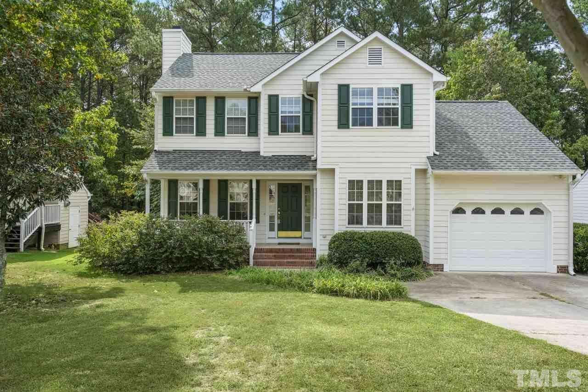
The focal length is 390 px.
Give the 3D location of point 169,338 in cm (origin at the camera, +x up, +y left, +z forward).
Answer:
(-204, 178, 560)

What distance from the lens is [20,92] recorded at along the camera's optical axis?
6.72m

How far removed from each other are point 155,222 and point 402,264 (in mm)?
7319

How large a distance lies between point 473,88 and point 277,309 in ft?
63.4

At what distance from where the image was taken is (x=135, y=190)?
22.6 m

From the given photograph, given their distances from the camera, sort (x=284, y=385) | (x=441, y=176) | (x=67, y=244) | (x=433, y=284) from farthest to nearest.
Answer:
1. (x=67, y=244)
2. (x=441, y=176)
3. (x=433, y=284)
4. (x=284, y=385)

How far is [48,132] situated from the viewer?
7012 mm

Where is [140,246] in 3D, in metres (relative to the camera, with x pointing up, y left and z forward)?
(-1.45, 4.36, 11.13)

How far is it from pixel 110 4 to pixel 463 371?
12.0 m

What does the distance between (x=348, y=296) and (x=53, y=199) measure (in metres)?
6.29

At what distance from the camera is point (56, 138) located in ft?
23.7

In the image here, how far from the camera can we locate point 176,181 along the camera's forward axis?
45.4 ft

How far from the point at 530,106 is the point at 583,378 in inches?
837

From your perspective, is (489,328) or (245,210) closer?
(489,328)

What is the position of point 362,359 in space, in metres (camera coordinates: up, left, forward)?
(-2.03, -0.86, 4.87)

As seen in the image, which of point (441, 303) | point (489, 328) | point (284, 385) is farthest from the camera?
point (441, 303)

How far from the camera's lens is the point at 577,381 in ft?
14.0

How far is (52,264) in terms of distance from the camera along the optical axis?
13.2 m

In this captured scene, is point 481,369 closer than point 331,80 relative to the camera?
Yes

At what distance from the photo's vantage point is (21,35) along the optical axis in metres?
8.07

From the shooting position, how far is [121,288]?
9.23 metres

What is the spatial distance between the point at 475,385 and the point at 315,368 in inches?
68.6

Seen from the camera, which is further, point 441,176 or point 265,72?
point 265,72
